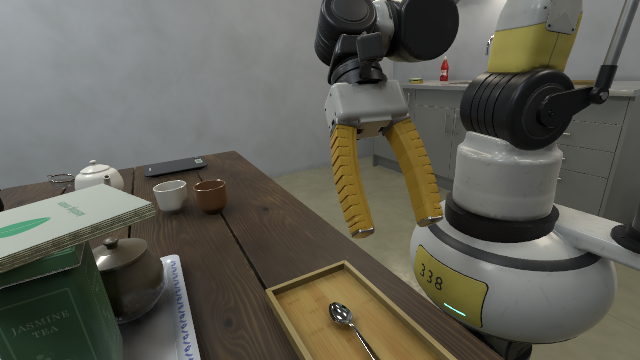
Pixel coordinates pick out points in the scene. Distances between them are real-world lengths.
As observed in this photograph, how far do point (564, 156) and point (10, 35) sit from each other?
3717 mm

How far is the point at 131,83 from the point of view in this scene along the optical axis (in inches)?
101.23

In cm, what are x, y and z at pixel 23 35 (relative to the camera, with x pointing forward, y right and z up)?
(219.6, -208.4, 101.6)

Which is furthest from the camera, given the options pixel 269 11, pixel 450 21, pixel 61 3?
pixel 269 11

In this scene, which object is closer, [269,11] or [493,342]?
[493,342]

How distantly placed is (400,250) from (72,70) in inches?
107.54

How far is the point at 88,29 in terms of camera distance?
235.2 cm

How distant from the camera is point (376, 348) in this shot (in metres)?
0.39

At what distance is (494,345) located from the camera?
61.6 cm

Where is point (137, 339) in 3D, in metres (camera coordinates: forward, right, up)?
(0.431, -0.252, -0.220)

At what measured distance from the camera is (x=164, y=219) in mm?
800

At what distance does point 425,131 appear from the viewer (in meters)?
2.77

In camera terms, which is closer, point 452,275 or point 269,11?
point 452,275

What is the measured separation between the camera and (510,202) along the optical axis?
1.581ft

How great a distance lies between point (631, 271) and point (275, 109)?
2885 mm

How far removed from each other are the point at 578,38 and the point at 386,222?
6.003ft

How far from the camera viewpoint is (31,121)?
233.9 centimetres

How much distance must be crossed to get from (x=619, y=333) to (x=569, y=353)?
0.28 m

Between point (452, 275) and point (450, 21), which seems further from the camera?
point (452, 275)

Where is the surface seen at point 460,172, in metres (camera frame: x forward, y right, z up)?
(0.537, 0.242, 0.013)

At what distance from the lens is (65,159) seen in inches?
98.39

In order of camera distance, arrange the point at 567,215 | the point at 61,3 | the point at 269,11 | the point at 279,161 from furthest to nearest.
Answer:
the point at 279,161
the point at 269,11
the point at 61,3
the point at 567,215

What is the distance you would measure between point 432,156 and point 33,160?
322.3cm
